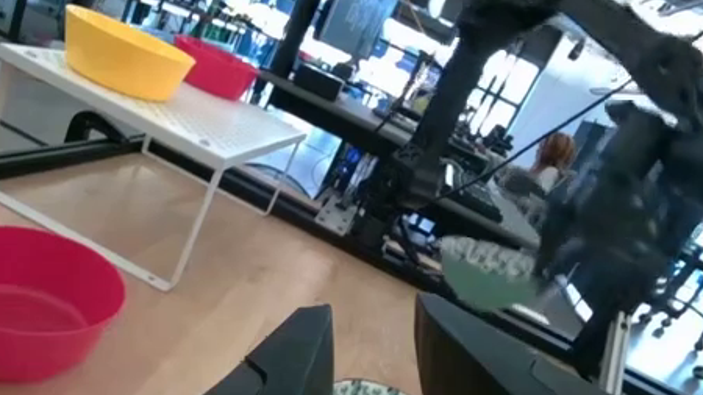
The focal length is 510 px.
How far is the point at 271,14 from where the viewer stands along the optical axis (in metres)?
3.604

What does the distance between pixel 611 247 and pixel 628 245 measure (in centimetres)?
1.5

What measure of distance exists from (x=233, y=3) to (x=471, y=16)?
327.6 centimetres

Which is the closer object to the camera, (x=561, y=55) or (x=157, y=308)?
(x=157, y=308)

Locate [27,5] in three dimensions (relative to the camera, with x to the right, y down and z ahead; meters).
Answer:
(-2.248, -1.332, 3.416)

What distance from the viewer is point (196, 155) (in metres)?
0.406

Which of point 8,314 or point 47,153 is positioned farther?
point 47,153

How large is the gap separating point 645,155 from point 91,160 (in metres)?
0.620

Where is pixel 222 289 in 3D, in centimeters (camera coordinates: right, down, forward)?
(-12.8, 9.1, 48.9)

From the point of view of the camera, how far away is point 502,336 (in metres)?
0.083

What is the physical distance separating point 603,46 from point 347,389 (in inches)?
17.53

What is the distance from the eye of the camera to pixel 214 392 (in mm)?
64

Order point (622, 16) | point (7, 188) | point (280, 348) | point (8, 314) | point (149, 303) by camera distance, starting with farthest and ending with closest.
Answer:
point (622, 16) > point (7, 188) > point (149, 303) > point (8, 314) > point (280, 348)

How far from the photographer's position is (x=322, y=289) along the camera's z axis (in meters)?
0.595

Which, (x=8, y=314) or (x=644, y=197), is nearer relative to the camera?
(x=8, y=314)

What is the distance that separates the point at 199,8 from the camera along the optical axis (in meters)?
3.549

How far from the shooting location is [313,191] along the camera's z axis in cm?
90.5

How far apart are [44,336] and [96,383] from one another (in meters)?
0.063

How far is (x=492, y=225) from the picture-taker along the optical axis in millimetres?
1163

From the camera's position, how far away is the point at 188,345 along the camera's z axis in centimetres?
38.6

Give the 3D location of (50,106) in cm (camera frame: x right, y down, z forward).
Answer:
(-165.5, -49.9, 269.9)

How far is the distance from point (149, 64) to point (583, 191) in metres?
0.416

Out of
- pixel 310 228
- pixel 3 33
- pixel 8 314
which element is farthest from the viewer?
pixel 3 33
